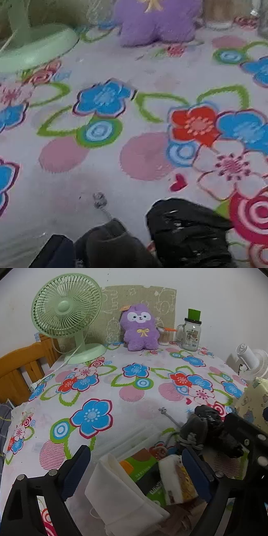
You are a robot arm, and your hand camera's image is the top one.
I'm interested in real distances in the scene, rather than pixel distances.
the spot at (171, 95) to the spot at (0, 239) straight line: 24 centimeters
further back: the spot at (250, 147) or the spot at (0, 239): the spot at (250, 147)
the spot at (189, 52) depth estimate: 45 centimeters
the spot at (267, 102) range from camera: 33 centimeters
